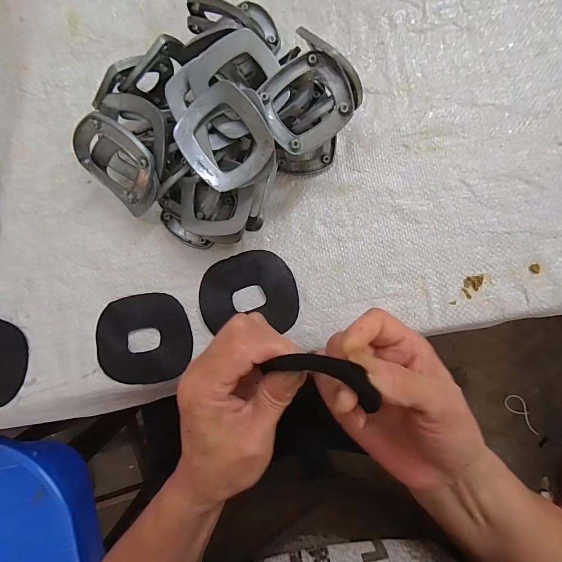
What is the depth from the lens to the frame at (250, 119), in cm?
22.6
